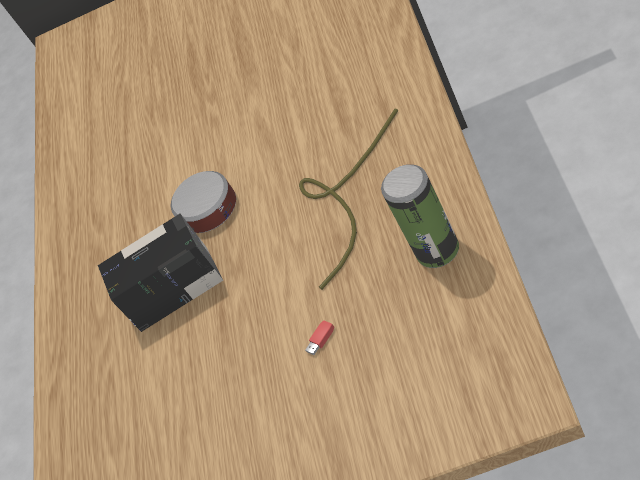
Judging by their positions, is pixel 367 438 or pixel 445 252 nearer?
pixel 367 438

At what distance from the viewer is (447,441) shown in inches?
43.42

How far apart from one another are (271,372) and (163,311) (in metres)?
0.189

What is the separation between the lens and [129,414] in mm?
1285

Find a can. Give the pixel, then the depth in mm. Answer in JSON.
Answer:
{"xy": [420, 215], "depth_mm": 1164}

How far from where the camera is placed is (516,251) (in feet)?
6.522

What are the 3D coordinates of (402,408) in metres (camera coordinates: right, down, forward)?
(0.089, 0.182, 1.147)

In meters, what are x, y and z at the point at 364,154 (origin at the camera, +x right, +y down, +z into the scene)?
(0.058, -0.112, 1.388)

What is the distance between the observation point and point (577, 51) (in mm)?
2233

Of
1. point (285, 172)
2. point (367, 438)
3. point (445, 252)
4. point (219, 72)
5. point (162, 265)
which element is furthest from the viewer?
point (219, 72)

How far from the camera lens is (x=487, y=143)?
7.135 ft

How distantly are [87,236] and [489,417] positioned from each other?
67.5 cm

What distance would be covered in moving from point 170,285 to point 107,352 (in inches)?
4.98

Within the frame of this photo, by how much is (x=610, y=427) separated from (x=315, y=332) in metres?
0.697

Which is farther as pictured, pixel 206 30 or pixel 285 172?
pixel 206 30

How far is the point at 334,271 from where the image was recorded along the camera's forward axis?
128.9 cm

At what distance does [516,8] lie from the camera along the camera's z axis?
2.381m

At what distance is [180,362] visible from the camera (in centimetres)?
130.3
